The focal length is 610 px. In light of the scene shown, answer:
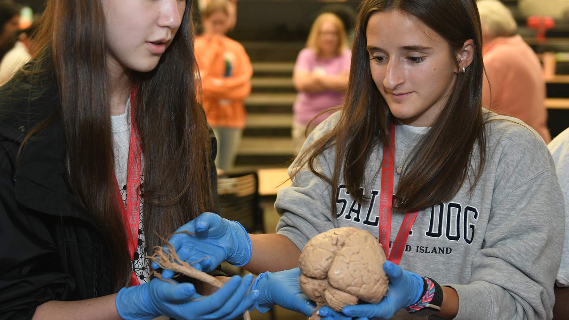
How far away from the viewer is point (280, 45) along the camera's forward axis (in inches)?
361

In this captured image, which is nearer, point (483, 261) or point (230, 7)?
point (483, 261)

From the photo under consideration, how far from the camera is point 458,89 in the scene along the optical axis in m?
1.41

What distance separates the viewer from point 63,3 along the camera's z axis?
114 centimetres

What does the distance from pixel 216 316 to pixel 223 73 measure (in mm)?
3337

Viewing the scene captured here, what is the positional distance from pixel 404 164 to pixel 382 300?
35 cm

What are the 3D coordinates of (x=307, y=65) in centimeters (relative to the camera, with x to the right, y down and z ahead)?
(17, -70, 454)

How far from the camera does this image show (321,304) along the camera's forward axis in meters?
1.21

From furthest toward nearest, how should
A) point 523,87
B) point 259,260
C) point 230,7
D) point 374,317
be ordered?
point 230,7
point 523,87
point 259,260
point 374,317

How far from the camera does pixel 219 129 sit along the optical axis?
15.2ft

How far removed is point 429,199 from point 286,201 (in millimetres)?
336

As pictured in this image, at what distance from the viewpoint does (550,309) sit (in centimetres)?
126

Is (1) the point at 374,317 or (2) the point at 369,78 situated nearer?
(1) the point at 374,317

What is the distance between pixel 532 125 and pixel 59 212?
2981 mm

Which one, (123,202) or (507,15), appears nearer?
(123,202)

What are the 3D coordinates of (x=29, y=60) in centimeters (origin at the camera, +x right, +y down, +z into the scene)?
(-52, -20, 123)

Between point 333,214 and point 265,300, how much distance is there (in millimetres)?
265

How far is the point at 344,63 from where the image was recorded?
4.48 metres

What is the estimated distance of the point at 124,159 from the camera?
128 cm

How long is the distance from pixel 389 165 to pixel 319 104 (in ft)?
10.2

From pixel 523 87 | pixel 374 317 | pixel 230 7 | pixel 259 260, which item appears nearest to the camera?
pixel 374 317

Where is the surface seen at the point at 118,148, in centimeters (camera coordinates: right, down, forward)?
(-35, -2, 127)

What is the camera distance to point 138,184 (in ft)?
4.17
